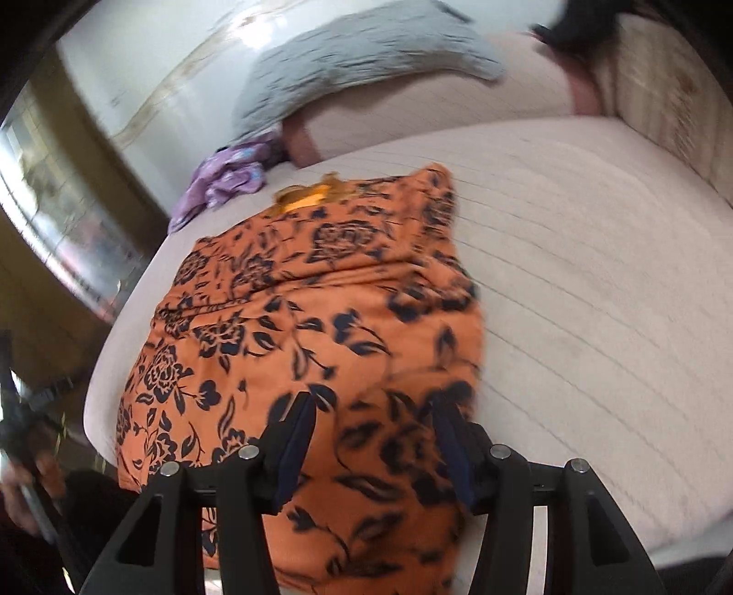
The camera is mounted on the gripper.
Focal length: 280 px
The camera is separated from point (439, 123) by 20 in.
Depth comparison of point (170, 298) and point (315, 372): the farther is point (170, 298).
Point (405, 406) has a depth from the camera of 7 in.
The depth at point (528, 132) is 14 in.
